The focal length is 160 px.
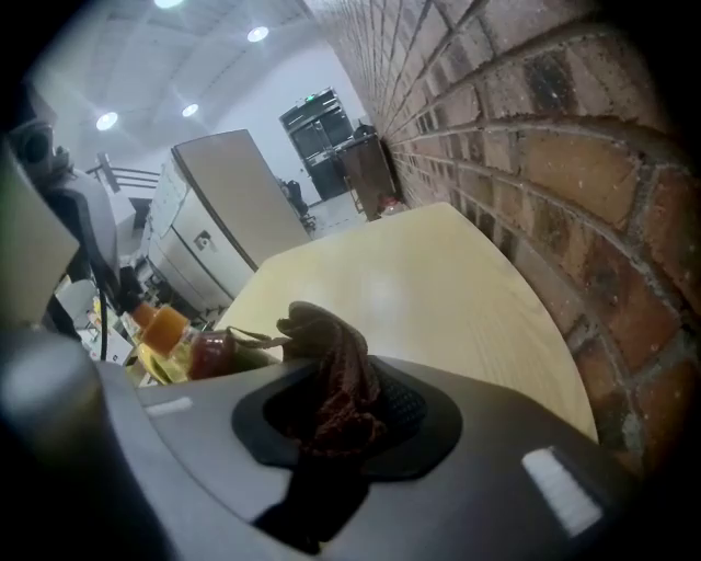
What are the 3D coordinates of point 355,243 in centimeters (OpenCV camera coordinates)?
(0.9, -6.9, 37.7)

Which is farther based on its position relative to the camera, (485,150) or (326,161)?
(326,161)

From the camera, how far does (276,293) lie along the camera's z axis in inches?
13.70

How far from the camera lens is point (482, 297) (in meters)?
0.159

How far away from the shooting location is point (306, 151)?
3970mm

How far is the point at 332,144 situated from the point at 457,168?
4.978 meters

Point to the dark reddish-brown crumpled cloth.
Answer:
(330, 335)

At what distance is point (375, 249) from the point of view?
326 millimetres

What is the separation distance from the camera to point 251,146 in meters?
1.393

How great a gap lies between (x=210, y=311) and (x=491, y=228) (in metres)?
3.566

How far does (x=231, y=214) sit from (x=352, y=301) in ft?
5.279

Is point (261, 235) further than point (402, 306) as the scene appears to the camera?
Yes

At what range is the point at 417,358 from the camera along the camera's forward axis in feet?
0.470

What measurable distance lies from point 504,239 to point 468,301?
0.115 meters

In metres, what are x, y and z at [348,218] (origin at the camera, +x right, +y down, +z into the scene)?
(-0.051, -1.027, 2.987)

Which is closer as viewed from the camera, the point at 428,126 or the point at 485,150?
the point at 485,150

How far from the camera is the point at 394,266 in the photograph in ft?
0.860

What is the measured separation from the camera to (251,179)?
1420 millimetres
